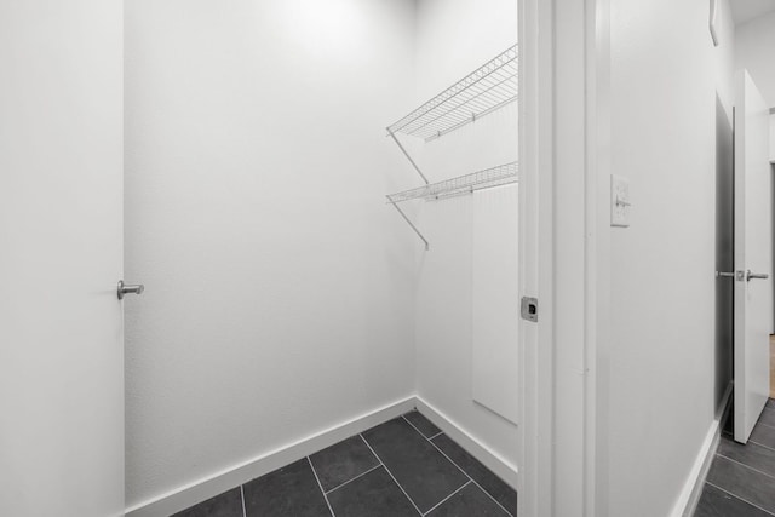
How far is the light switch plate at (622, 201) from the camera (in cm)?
61.2
